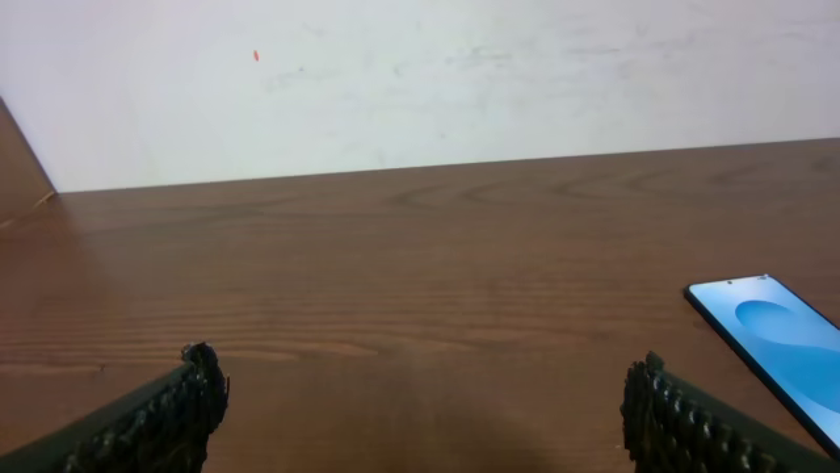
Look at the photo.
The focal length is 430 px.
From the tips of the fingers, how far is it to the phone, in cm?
33.1 centimeters

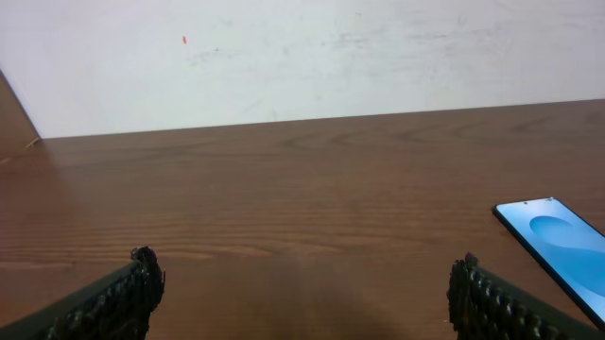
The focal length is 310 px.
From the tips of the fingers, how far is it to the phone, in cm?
33.1 centimeters

